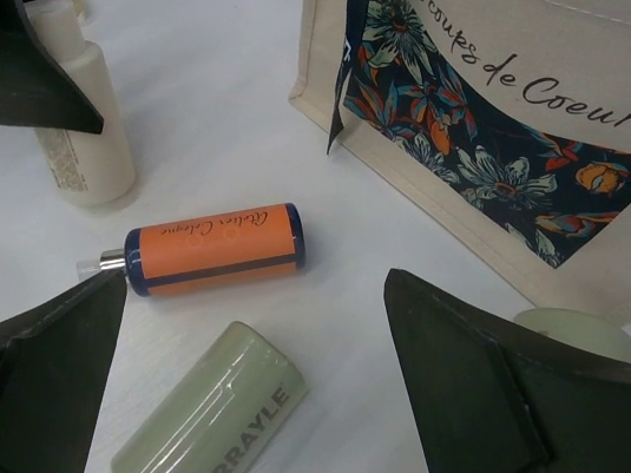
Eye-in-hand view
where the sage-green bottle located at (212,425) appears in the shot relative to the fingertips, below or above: below
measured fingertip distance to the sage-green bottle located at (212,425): 6.7 in
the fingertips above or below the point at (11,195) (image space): below
